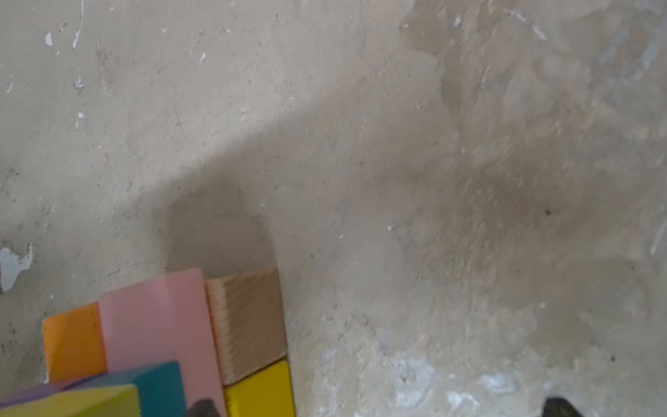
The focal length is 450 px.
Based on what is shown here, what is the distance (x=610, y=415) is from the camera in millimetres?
120

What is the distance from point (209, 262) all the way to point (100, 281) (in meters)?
0.07

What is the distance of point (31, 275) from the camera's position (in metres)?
0.25

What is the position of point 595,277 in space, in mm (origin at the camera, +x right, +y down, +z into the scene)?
(73, 18, 121)

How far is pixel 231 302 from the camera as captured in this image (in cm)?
15.0

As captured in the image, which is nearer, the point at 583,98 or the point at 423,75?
the point at 583,98

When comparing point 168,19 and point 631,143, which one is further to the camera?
point 168,19

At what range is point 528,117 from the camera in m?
0.13

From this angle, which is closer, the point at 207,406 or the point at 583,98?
the point at 207,406

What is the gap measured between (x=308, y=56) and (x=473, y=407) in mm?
124

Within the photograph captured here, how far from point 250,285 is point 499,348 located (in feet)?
0.27

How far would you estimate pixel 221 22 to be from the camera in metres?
0.19

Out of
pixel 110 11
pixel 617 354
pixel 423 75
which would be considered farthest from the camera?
pixel 110 11

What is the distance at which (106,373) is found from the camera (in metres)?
0.15

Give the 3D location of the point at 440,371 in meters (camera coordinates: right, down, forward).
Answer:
(0.034, 0.047, 0.143)

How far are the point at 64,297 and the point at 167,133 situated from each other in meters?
0.10

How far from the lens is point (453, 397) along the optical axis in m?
0.14

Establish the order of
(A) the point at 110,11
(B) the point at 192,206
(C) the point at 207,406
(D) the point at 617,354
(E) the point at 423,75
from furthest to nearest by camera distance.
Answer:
(A) the point at 110,11 → (B) the point at 192,206 → (E) the point at 423,75 → (D) the point at 617,354 → (C) the point at 207,406

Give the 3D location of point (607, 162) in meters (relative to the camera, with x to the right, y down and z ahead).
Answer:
(0.077, -0.012, 0.119)

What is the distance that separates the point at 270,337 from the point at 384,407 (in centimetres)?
4.4

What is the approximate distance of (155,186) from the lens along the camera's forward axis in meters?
0.20

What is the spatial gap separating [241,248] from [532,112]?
0.12 m

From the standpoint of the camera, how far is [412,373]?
0.15 metres
